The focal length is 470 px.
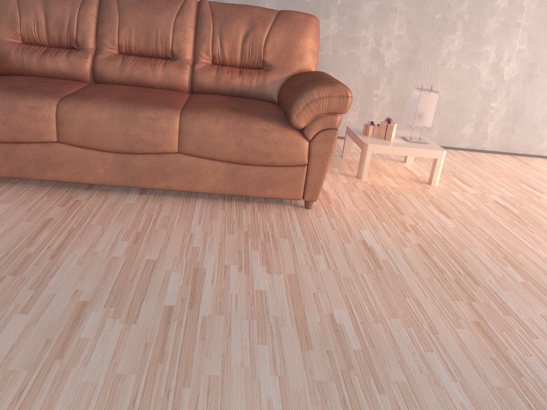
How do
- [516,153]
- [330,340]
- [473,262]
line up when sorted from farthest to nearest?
[516,153] > [473,262] > [330,340]

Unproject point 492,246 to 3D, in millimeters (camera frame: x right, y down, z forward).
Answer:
(1062, 200, 2293)

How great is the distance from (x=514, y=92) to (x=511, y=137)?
399 mm

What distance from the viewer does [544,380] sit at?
4.60ft

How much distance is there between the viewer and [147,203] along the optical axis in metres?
2.31

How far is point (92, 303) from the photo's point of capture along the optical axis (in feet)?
4.93

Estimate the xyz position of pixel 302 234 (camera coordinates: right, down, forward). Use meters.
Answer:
(0.13, 0.13, 2.18)

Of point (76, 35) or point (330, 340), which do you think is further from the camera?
point (76, 35)

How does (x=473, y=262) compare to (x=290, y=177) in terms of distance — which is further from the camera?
(x=290, y=177)

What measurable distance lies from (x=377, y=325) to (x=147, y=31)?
211 centimetres

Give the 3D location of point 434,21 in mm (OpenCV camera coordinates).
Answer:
(1300, -1481, 3823)

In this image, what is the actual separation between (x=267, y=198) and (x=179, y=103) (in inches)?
26.6

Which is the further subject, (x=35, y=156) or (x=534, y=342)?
(x=35, y=156)

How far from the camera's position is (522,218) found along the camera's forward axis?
272 cm

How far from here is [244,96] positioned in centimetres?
280

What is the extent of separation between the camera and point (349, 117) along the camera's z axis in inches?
160

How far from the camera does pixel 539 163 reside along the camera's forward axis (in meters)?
4.12

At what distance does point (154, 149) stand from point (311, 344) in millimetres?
1272

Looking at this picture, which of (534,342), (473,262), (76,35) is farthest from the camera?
(76,35)

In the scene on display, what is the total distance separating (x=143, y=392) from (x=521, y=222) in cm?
228

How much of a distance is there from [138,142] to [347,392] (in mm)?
1507

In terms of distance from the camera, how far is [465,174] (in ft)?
11.4

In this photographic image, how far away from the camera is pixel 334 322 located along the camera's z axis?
156cm
